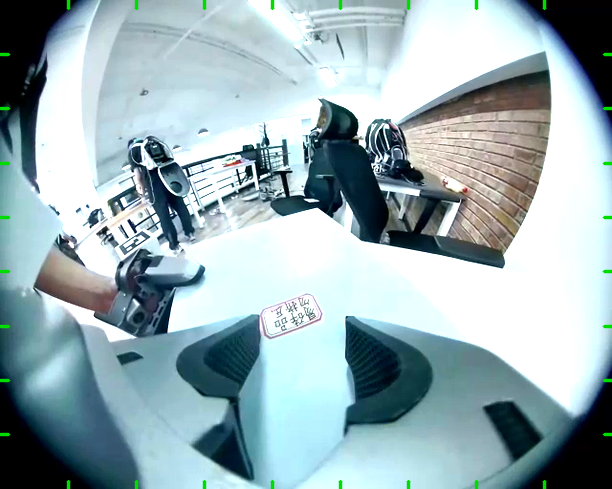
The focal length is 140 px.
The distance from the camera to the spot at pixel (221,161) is 2601 millimeters.
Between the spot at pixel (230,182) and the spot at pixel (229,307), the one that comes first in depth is the spot at pixel (229,307).
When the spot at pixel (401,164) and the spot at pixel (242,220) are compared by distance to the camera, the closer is the spot at pixel (401,164).
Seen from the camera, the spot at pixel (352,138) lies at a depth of 637 millimeters.
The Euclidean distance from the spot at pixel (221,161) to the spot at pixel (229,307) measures 3541 millimeters.
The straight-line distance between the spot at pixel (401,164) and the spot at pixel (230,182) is 3862 millimeters.
